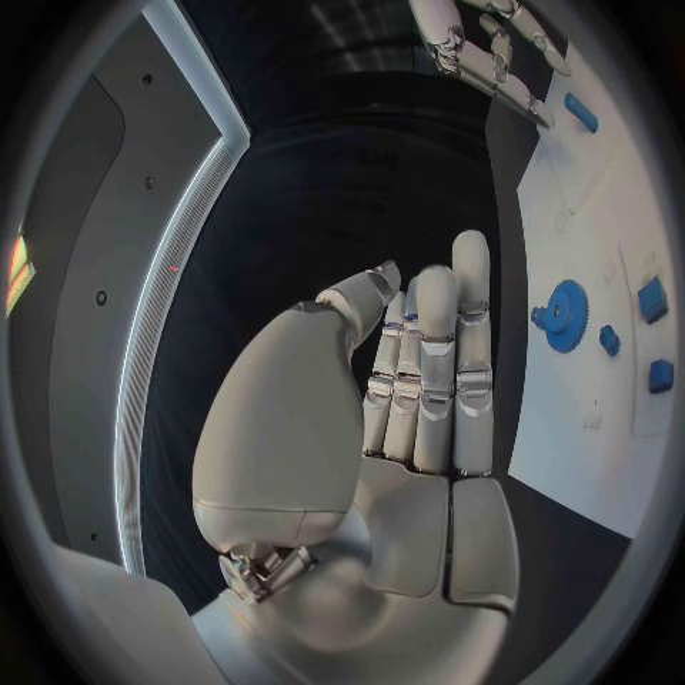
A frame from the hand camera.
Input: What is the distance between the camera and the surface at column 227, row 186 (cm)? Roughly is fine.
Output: 105 cm, roughly.
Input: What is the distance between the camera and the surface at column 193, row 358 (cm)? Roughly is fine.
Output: 82 cm, roughly.
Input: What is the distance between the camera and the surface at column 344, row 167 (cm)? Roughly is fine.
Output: 81 cm, roughly.
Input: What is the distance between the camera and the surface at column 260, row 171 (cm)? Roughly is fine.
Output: 97 cm, roughly.
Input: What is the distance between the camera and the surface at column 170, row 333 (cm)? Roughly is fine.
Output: 90 cm, roughly.
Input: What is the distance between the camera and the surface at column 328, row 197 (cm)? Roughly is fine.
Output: 79 cm, roughly.
